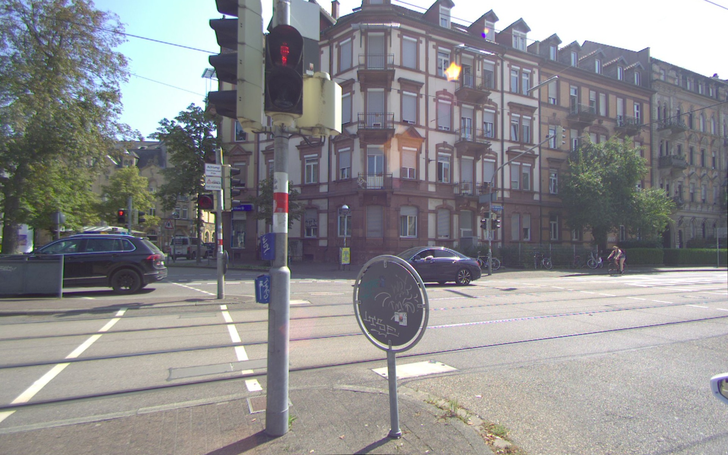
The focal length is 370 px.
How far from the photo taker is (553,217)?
3130cm

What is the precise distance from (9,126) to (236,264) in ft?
46.6

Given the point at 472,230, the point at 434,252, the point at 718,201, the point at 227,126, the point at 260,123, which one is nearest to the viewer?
the point at 260,123

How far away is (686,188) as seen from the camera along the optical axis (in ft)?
130

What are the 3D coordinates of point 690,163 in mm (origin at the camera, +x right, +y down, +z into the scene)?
(34116, -6694, 39325)

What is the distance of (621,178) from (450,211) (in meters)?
11.7

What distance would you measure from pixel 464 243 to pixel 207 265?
16.7 meters

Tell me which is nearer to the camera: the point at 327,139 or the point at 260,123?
the point at 260,123

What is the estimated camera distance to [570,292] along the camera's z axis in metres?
11.8

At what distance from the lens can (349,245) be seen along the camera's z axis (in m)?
24.5

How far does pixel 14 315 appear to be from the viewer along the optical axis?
739cm

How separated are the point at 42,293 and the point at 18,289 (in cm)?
50

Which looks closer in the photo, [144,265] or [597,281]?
[144,265]

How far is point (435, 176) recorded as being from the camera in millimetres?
28769

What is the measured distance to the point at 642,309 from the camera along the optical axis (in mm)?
8886

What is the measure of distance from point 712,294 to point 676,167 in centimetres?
3284

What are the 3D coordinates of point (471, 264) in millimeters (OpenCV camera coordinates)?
(3962, 1232, 14119)

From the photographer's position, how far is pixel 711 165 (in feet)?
134

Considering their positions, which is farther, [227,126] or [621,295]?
[621,295]

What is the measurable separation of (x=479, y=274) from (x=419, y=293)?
3846 mm

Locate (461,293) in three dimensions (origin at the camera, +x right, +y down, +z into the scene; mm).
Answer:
(2898, 1875, 11466)

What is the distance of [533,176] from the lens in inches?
1169

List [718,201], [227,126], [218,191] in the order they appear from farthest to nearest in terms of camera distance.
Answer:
[718,201] → [218,191] → [227,126]
